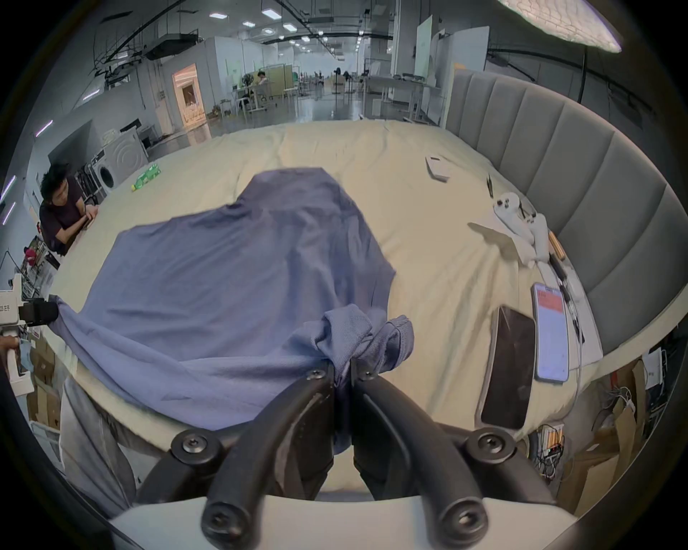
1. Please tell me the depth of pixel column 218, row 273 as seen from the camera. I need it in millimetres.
265 millimetres from the camera.
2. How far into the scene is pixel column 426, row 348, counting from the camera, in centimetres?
I'd say 20.6 centimetres.
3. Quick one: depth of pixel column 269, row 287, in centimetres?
Depth: 25.3 centimetres.
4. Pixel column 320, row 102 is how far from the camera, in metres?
Estimated at 3.796 metres.
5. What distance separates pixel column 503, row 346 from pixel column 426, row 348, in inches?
My estimate is 4.4 inches.
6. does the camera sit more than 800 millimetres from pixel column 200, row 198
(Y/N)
N
